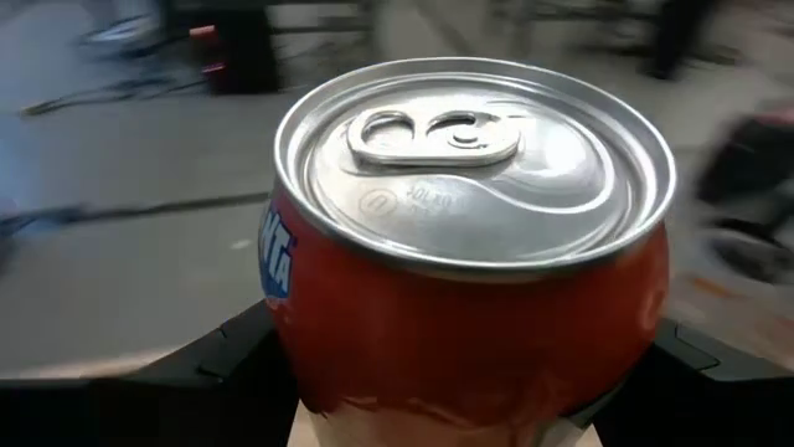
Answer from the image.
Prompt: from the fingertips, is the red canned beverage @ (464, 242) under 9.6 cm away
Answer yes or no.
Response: Yes.

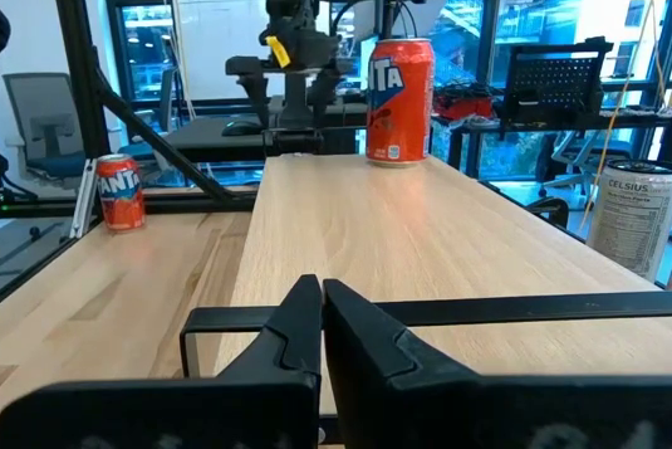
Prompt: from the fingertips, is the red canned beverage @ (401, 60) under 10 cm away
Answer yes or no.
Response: No.

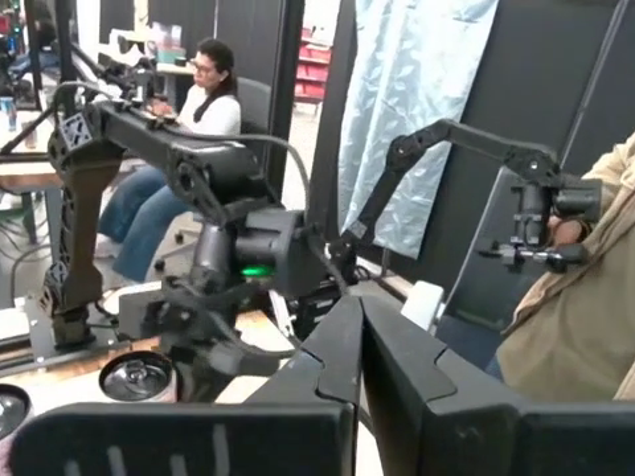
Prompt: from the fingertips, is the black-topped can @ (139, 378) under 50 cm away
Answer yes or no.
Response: Yes.

